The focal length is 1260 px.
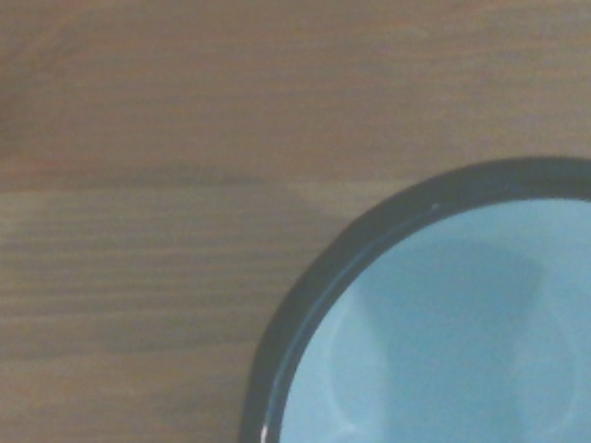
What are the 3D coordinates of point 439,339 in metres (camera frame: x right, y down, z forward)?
(0.028, 0.023, 0.250)

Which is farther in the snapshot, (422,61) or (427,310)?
(422,61)

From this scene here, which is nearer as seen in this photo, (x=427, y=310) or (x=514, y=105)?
(x=427, y=310)

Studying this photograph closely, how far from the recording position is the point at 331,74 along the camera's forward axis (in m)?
0.27

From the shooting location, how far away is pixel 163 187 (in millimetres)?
262

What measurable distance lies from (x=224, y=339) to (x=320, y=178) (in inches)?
1.53

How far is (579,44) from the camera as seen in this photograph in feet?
0.89

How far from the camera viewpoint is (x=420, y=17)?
10.63 inches

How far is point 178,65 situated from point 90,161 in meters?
0.03

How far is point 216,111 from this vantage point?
0.27 meters

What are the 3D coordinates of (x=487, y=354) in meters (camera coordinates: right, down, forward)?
(0.037, 0.025, 0.251)

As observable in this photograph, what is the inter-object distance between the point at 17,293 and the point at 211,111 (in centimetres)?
5.6

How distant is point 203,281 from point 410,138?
2.06 inches

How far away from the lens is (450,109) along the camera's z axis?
26.8cm

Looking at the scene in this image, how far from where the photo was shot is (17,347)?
0.26 metres

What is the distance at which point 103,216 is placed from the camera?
0.26 meters

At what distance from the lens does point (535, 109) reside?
26.9 cm

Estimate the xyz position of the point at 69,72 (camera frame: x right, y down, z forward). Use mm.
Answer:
(-48, -32, 264)

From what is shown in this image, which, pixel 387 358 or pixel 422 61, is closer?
pixel 387 358

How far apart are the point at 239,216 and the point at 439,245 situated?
0.04m

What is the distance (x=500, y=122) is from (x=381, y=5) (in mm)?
35
